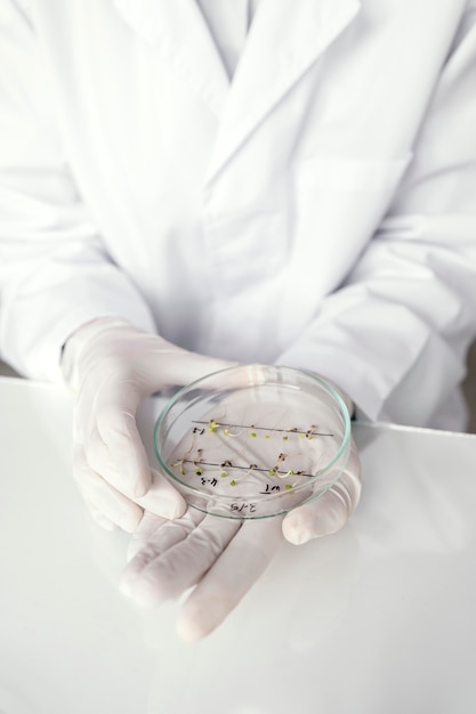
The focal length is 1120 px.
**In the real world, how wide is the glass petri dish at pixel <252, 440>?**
10 cm

